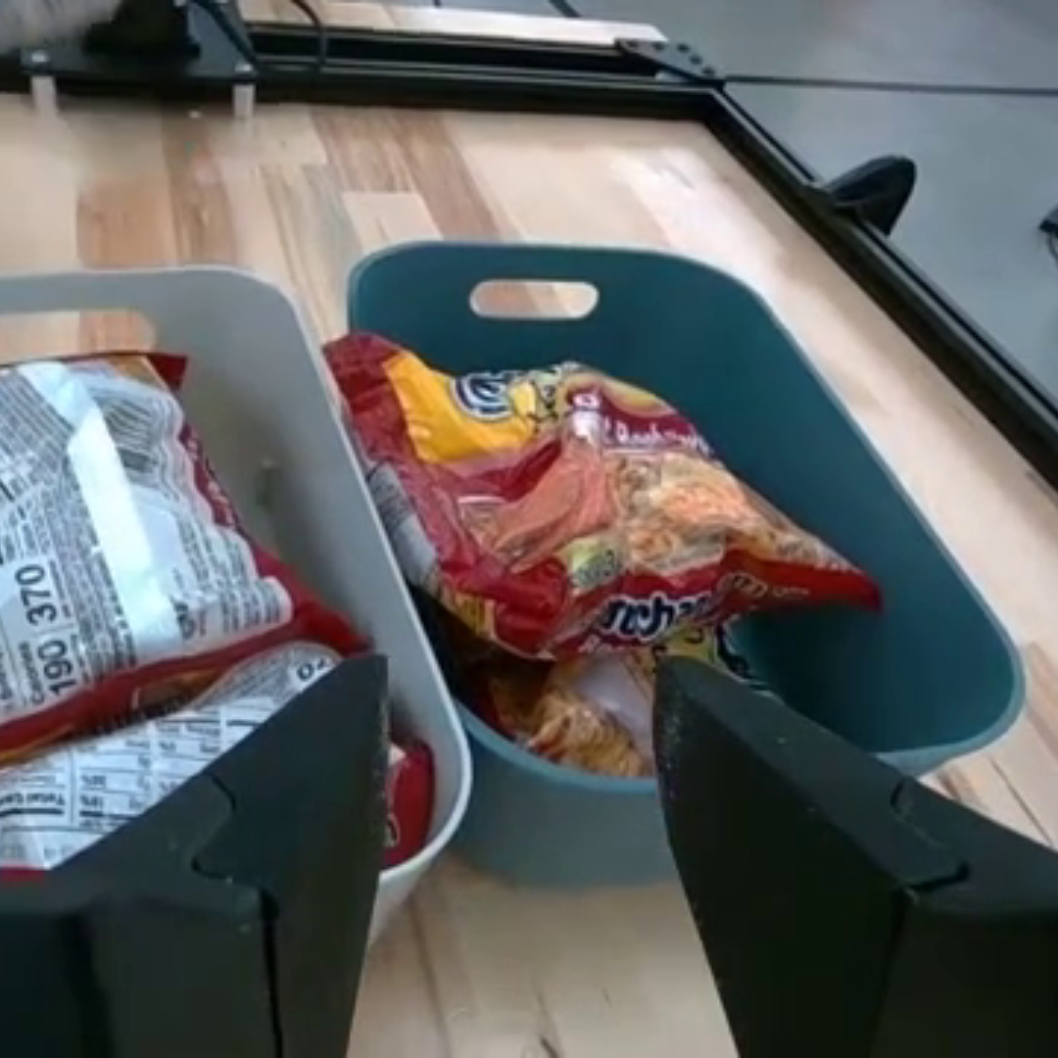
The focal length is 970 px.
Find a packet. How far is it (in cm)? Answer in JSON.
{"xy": [586, 539], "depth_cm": 20.3}
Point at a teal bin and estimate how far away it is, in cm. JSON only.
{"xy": [900, 674], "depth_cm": 26.7}
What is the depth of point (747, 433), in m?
0.34
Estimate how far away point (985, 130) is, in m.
3.86
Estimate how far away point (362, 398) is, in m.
0.26
